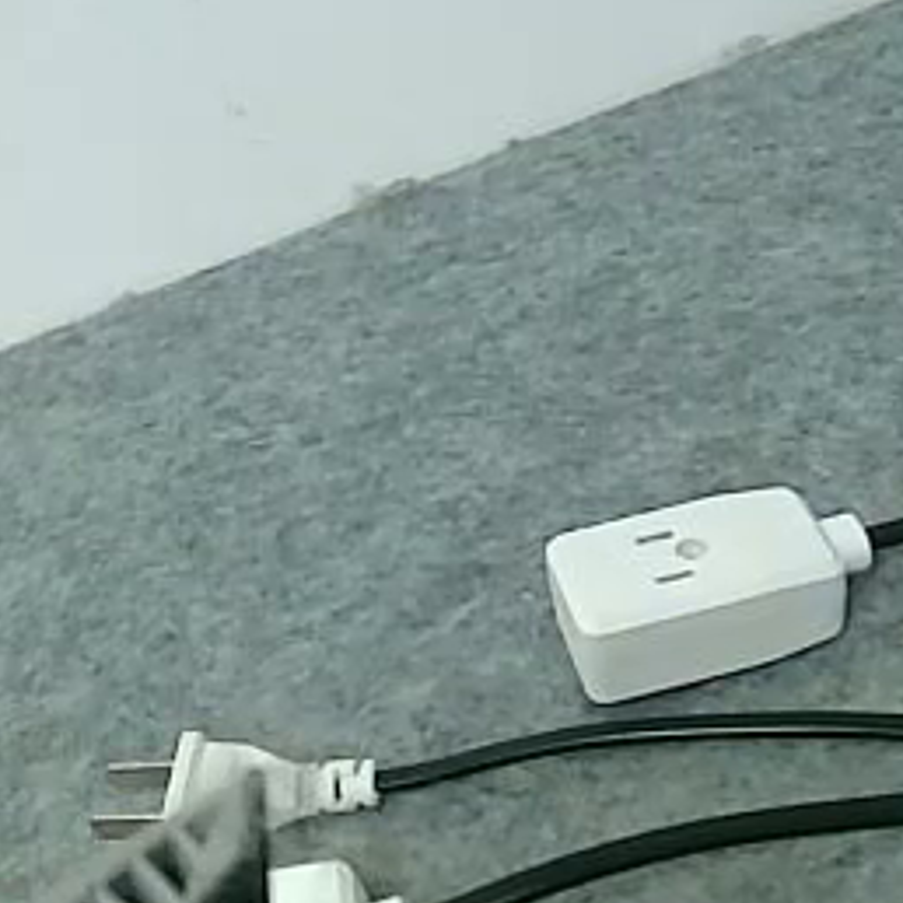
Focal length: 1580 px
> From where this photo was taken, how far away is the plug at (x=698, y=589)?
27.5 centimeters.
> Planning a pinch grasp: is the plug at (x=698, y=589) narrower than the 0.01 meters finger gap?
No.
